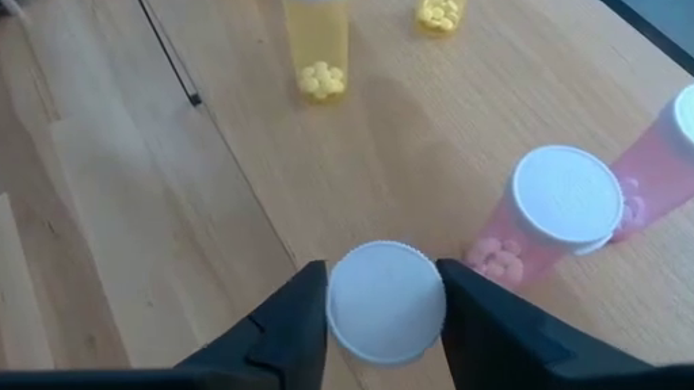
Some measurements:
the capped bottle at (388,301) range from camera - 0.092 metres
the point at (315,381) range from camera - 0.085 metres
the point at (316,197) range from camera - 0.173 metres
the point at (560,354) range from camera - 0.061 metres
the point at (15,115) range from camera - 0.372 metres
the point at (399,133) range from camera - 0.187 metres
